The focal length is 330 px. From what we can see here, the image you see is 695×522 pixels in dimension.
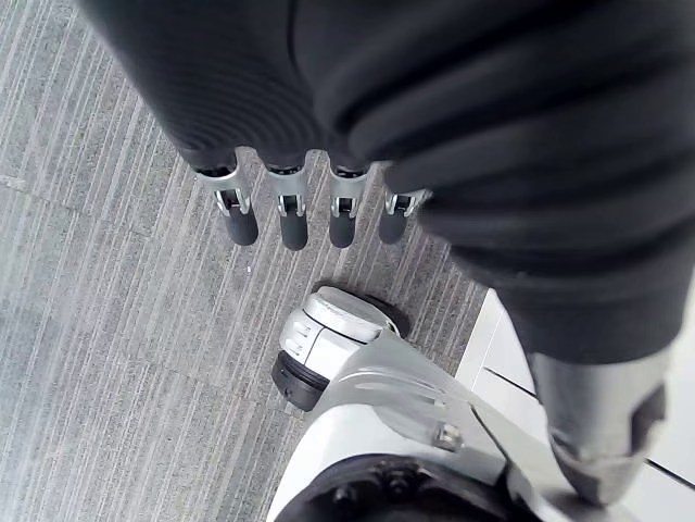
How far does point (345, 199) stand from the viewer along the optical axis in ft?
0.626

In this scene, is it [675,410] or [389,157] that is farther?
[675,410]

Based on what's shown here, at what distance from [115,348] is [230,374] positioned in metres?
0.226

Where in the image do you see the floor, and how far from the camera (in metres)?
(110, 327), 0.632 metres

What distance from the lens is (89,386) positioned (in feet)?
2.112

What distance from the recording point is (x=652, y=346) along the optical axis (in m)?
0.067

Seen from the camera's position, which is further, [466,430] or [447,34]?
[466,430]

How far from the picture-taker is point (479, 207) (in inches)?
2.43

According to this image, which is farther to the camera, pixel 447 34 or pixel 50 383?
pixel 50 383

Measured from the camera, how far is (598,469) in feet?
0.274

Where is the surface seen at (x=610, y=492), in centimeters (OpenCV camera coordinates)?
(6.8, 5.9, 8.7)

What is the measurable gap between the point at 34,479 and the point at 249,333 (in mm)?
559

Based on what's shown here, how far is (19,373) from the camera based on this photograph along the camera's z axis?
2.119 feet

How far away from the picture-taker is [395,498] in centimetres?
10.2

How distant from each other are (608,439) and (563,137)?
74mm

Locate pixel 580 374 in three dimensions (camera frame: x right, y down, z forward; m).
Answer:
(0.049, 0.023, 0.073)

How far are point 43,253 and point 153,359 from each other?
0.290 metres

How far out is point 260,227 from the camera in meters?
0.616
